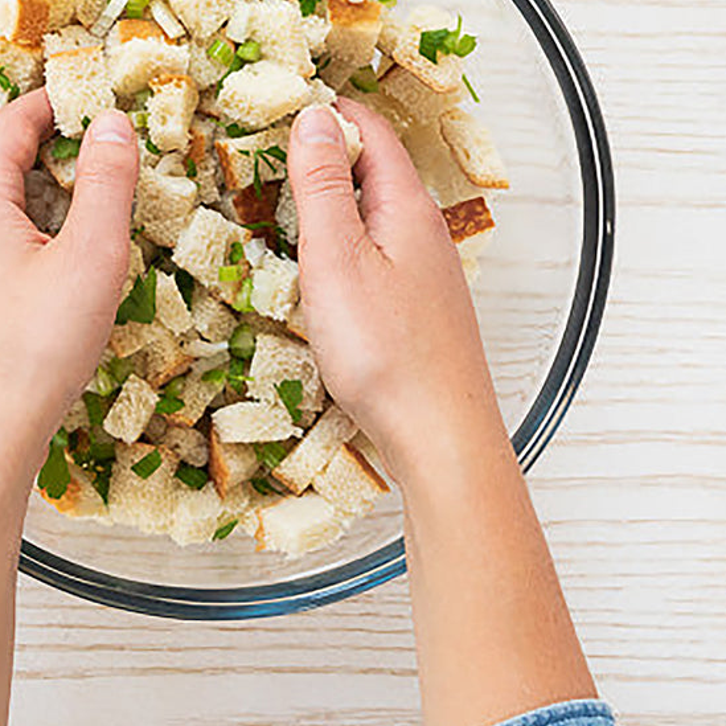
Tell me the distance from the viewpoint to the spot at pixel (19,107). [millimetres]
Estimated at 734 millimetres.

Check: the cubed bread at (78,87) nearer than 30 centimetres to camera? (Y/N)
N

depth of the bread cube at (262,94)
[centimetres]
The depth is 70.7 centimetres.

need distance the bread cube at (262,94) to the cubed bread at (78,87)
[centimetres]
Best guess: 6.4 centimetres.

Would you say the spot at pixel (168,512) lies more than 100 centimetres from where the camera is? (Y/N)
N

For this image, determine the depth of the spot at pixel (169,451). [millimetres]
Looks like 755 millimetres.

